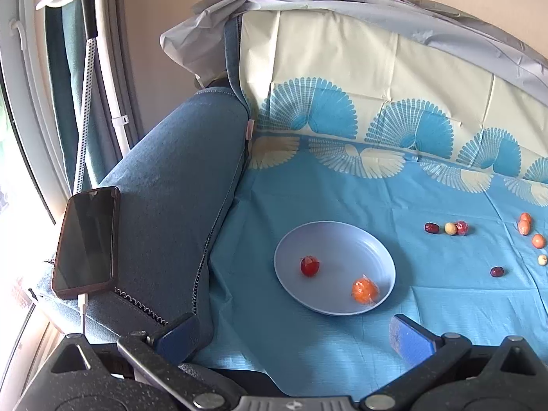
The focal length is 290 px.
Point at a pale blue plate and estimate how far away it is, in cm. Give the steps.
Location: (344, 243)
Edges: (274, 254), (394, 282)
Size in pixels = √((394 − 274)² + (282 − 254)²) = 123 px
Physical size ≈ 19.9 cm
Depth = focal length × physical size ÷ size in pixels = 290 × 19.9 ÷ 123 = 46.9 cm
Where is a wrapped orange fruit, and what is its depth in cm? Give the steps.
Location: (364, 290)
Edges: (353, 283), (376, 299)
Size in pixels = √((376 − 353)² + (299 − 283)²) = 28 px
Physical size ≈ 4.3 cm
Depth = focal length × physical size ÷ size in pixels = 290 × 4.3 ÷ 28 = 44.5 cm
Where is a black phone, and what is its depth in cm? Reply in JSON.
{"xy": [88, 241], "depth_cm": 26.2}
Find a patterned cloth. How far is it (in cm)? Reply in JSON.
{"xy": [383, 102], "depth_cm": 68.6}
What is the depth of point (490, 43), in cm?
53.2
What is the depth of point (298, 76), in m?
0.657
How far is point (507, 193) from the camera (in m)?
0.699
